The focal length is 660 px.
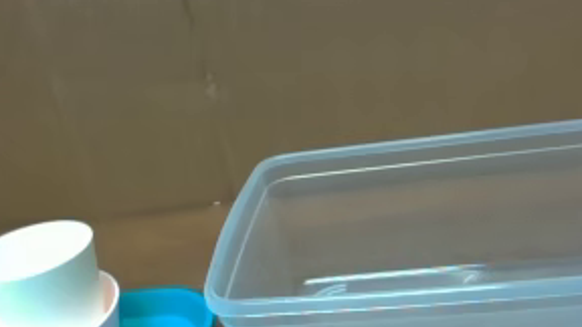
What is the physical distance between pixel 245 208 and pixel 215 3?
25.3 cm

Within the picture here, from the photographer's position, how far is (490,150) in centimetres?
42.4

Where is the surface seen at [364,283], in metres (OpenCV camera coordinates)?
(0.052, 0.086, 0.460)

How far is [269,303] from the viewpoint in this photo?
11.38 inches

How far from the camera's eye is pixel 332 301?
11.15 inches

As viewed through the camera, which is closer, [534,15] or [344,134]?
[534,15]

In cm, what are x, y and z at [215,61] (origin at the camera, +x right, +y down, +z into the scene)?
(-6.7, -8.9, 59.3)

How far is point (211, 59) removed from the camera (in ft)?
1.943

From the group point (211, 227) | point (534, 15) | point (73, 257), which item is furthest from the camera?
point (211, 227)

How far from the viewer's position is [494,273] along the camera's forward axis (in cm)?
44.6

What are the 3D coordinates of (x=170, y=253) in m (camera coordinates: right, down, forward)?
(-0.105, 0.079, 0.570)

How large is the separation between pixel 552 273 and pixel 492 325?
0.587 feet

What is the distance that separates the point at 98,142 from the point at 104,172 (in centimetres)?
3.2

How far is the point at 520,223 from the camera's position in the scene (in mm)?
439

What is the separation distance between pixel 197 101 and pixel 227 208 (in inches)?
4.20

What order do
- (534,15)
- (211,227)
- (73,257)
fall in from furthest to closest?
1. (211,227)
2. (534,15)
3. (73,257)

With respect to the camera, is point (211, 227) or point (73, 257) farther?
point (211, 227)

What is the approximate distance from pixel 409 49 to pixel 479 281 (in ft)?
0.726

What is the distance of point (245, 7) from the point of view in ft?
1.877

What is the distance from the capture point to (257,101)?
1.980ft

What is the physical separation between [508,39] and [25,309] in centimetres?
42.7

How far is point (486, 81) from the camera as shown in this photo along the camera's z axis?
573 mm
